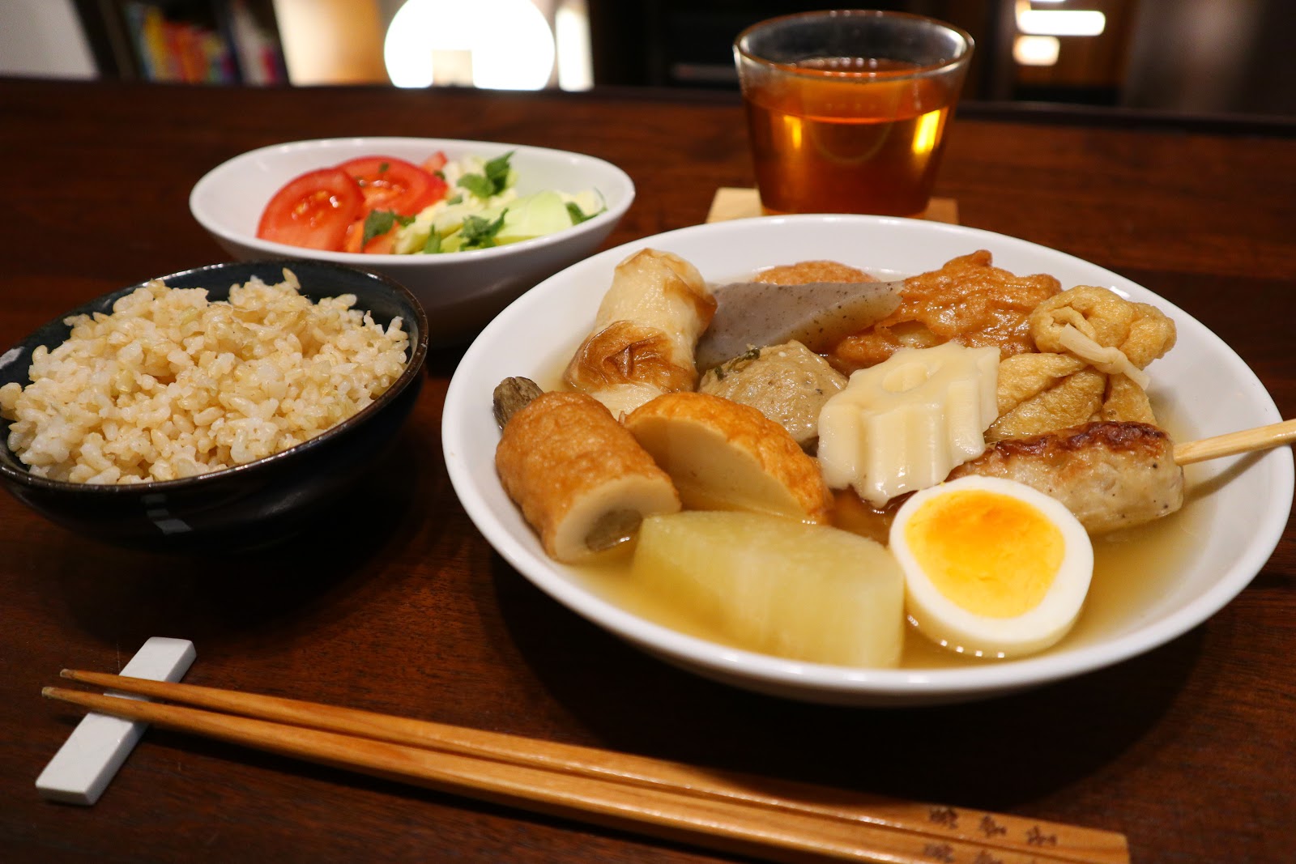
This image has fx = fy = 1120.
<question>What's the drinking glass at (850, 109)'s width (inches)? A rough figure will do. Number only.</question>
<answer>3</answer>
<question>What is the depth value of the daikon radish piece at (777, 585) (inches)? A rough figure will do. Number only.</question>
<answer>9</answer>
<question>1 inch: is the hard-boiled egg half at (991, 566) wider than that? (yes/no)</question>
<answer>yes</answer>
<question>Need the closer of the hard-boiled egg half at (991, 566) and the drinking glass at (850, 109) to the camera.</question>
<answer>hard-boiled egg half</answer>
